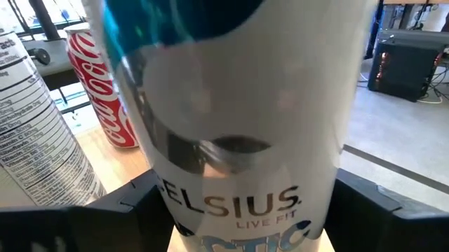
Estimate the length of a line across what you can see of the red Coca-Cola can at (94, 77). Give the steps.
True span ≈ 11.9 cm
Opposite edges: (71, 26), (127, 147)
Apparent span = √((127 − 71)² + (147 − 26)²) = 133 px
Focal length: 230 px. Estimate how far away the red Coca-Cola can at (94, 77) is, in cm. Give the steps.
Depth = focal length × true span / apparent span = 230 × 11.9 / 133 = 20.6 cm
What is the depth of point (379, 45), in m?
2.35
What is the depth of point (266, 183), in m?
0.06
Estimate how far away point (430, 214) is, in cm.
5.3
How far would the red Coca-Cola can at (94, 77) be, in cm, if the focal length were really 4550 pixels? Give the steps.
Depth = focal length × true span / apparent span = 4550 × 11.9 / 133 = 407.1 cm
